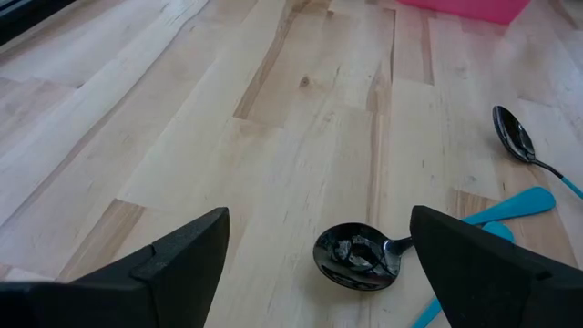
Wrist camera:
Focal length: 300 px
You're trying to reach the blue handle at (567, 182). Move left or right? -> For the blue handle at (567, 182), it's right.
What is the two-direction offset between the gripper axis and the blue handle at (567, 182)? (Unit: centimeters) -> Shift 20.4 cm right and 3.4 cm down.
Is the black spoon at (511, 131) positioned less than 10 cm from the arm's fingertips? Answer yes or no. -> No.
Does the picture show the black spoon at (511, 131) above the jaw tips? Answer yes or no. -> Yes.
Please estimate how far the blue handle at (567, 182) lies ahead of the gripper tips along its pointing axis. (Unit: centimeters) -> Still 11.5 cm.
